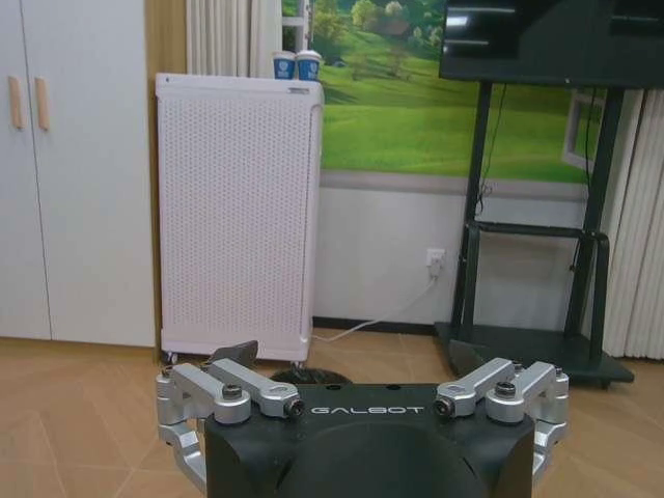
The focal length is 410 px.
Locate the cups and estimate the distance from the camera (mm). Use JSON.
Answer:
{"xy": [308, 67], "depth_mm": 1454}

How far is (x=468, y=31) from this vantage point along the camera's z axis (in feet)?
4.996

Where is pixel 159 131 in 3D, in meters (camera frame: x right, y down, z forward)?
(-0.604, -0.427, 1.405)

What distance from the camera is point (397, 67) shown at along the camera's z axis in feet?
5.866

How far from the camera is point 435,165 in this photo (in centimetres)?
187.0

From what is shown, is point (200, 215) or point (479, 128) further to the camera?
point (479, 128)

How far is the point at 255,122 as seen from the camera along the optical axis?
138.7 centimetres

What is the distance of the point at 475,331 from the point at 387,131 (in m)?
1.005

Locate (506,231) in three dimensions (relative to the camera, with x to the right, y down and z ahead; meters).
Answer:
(0.691, -0.092, 1.632)

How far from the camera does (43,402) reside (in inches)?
51.44

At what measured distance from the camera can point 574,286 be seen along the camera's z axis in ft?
6.044

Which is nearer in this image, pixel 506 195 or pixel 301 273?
pixel 301 273

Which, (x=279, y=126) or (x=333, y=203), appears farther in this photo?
(x=333, y=203)

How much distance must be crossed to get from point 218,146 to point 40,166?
2.083 ft

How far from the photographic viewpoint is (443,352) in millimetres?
1858

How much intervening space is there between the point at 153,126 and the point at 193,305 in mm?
657

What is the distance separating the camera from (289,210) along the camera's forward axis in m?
1.447

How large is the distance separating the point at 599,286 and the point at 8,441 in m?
2.077
